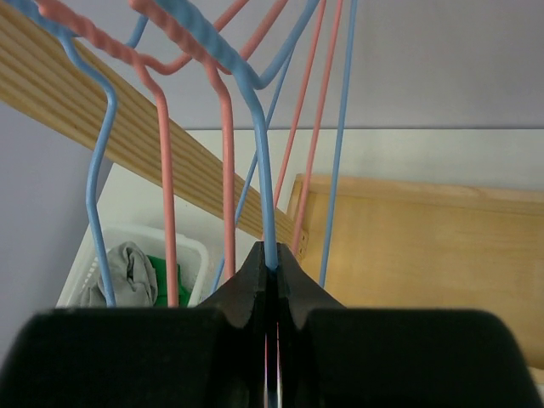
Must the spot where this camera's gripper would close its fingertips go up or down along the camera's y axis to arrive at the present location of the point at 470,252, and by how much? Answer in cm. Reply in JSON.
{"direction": "down", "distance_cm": 4.7}

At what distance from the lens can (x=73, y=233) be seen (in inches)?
31.84

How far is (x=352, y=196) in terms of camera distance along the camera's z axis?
0.58m

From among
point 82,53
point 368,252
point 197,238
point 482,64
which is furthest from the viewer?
point 197,238

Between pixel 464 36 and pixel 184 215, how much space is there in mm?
562

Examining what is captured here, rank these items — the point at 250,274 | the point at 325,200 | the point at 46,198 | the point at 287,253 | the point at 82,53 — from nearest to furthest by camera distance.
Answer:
the point at 250,274, the point at 287,253, the point at 82,53, the point at 325,200, the point at 46,198

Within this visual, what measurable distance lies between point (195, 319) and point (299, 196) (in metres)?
0.54

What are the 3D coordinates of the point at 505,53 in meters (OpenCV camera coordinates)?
(0.283, -0.189, 0.405)

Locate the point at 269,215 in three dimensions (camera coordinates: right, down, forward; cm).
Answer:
(-0.2, 0.3, 11.9)

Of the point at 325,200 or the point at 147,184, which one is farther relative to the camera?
the point at 147,184

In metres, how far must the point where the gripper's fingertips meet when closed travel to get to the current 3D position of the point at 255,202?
0.23

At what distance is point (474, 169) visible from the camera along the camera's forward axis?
530mm

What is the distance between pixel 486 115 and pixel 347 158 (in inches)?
9.01

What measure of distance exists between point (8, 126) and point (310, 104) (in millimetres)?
597

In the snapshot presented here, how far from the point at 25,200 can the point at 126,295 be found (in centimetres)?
39.5

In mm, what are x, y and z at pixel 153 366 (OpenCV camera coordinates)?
(-11, 15, 30)

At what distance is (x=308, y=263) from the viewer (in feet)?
1.87

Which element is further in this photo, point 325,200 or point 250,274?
point 325,200

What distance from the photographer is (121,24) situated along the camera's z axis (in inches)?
19.73

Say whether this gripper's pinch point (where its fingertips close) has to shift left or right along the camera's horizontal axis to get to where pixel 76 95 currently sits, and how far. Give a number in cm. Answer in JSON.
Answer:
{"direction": "left", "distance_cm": 10.4}

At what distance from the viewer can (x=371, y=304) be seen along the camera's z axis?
1.661 feet

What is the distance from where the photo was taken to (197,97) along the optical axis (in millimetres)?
648

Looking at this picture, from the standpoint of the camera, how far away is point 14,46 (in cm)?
14.7

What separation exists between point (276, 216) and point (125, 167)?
0.804ft

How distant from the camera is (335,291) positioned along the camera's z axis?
0.53 metres

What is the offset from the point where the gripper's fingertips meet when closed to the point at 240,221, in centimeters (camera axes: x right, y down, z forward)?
(-3.6, -0.5, 21.0)
